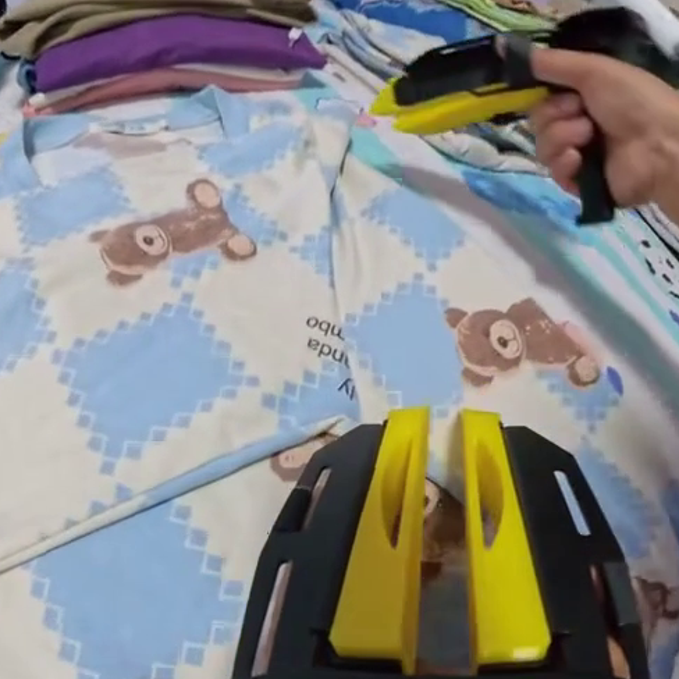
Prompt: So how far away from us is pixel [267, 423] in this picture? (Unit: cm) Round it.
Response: 18

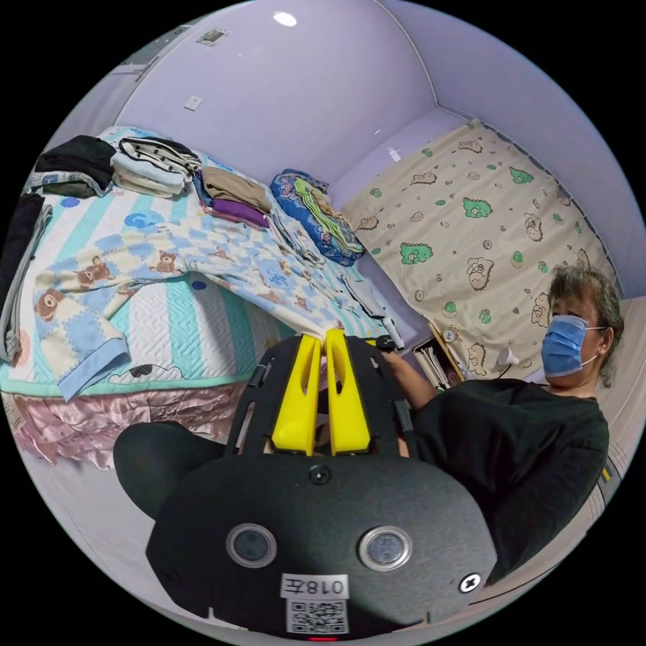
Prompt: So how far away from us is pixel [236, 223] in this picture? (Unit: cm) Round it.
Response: 79

